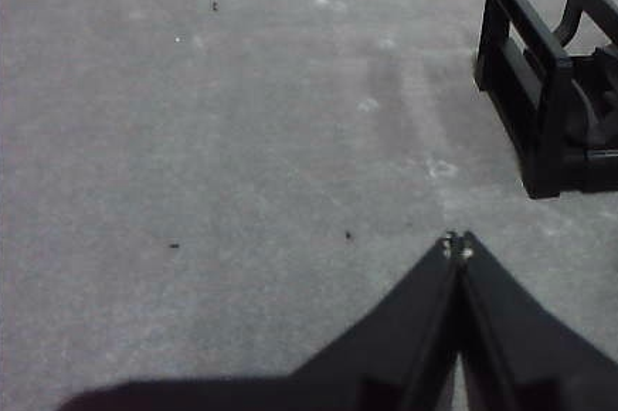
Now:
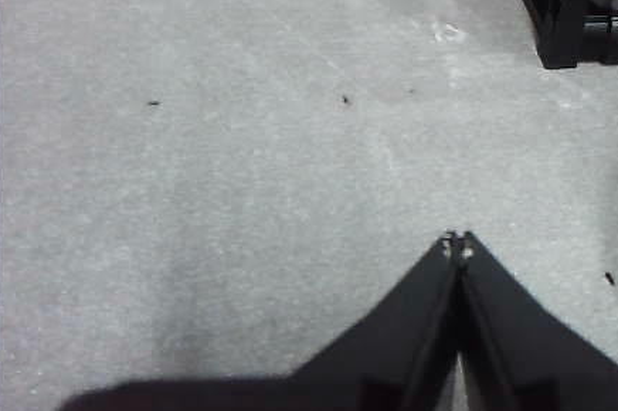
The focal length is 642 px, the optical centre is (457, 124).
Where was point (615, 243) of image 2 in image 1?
hidden
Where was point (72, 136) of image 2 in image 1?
[101, 280]
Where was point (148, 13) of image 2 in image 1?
[171, 162]
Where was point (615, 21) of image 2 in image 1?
[591, 154]
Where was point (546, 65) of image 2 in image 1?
[531, 195]
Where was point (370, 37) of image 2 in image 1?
[371, 175]
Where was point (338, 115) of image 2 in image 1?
[341, 250]
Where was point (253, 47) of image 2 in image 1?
[264, 189]
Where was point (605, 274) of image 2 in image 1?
hidden
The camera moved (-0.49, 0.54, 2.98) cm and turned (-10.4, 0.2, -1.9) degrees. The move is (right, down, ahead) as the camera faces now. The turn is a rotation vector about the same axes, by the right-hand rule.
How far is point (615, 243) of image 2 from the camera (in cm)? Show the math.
In image 1: hidden, so can't triangulate
Estimated depth ≈ 23.2 cm
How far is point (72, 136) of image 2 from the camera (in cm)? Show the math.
In image 1: (101, 280)
Lens distortion: small
With the camera's turn undone = (101, 280) rotated by (10.4, -0.2, 1.9) degrees = (104, 149)
Shift in x = 104 − 72 = 32 px
Pixels from centre = 104 − 457 = -353 px
Depth = (focal length × move right − pixels from centre × move ahead) ÷ shift = (642 × (-0.49) − (-353) × 2.98) ÷ 32 = (-314.58 − (-1051.94)) ÷ 32 = 737.36 ÷ 32 = 23.0 cm
